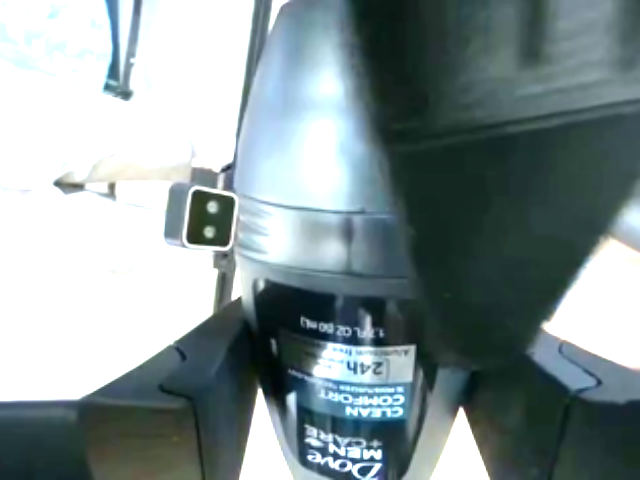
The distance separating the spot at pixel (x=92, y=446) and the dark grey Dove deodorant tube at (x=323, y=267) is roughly four centimetres.
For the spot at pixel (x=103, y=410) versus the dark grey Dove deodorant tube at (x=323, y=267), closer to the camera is the spot at pixel (x=103, y=410).
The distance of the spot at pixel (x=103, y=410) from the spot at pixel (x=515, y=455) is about seven centimetres.
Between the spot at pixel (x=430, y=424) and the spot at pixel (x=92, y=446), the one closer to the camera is the spot at pixel (x=92, y=446).
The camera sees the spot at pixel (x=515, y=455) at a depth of seven centimetres.
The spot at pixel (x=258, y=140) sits seven centimetres from the camera.
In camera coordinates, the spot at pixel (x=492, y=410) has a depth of eight centimetres.
